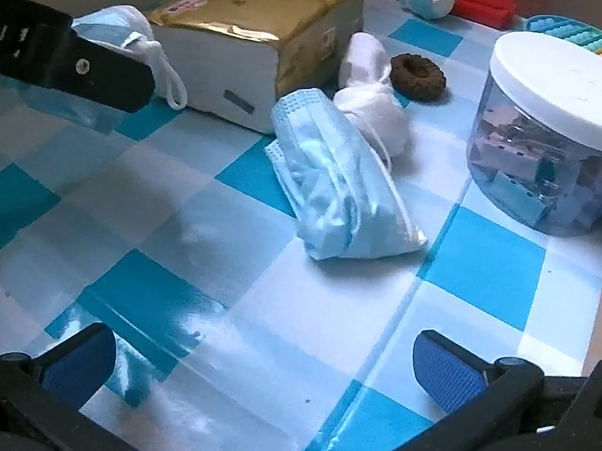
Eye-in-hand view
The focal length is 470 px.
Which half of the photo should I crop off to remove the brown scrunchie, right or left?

right

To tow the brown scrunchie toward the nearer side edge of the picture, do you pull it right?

yes

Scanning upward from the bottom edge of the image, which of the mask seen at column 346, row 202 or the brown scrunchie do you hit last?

the brown scrunchie

